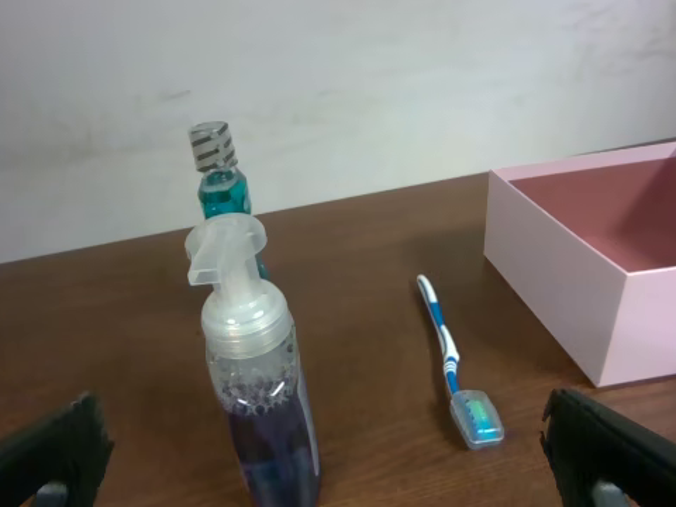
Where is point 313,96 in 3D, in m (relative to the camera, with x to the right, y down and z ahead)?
(-0.031, -0.196, 0.572)

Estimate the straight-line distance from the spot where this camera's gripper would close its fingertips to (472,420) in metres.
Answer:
0.221

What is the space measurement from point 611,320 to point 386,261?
0.234 metres

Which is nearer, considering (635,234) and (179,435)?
(179,435)

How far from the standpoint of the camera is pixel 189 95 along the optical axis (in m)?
0.539

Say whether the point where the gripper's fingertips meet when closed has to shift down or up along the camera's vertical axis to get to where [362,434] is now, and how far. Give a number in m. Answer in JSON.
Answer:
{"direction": "down", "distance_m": 0.084}

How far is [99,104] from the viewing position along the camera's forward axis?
0.523 m

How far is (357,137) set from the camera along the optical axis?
0.609 meters

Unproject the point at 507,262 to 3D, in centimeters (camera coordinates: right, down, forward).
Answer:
(15.4, 0.8, 41.7)

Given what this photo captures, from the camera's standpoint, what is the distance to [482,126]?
0.640 metres

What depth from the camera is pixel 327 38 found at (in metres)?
0.543

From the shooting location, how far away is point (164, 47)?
51.0cm

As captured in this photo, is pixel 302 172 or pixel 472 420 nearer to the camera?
pixel 472 420

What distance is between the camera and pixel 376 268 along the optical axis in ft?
1.553

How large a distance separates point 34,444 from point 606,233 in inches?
20.68

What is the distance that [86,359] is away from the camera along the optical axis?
0.393m

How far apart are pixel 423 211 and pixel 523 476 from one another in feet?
1.187

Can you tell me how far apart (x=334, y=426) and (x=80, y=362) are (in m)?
0.236

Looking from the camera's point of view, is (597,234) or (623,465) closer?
(623,465)

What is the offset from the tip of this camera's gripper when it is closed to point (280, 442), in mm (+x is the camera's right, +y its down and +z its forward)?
(-24, 53, 115)

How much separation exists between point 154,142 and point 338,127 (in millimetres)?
231

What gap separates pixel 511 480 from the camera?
0.853 ft

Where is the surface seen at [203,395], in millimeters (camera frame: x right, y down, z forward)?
(-102, 107, 343)

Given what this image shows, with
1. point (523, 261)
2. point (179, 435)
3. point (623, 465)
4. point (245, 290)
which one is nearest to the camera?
point (623, 465)

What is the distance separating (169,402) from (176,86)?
1.207ft

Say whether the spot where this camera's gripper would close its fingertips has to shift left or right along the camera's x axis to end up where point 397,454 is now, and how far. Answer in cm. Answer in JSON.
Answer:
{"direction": "right", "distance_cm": 3.9}

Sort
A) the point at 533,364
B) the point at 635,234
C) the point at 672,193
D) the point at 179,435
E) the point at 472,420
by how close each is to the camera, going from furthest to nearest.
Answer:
the point at 635,234 > the point at 672,193 > the point at 533,364 > the point at 179,435 > the point at 472,420
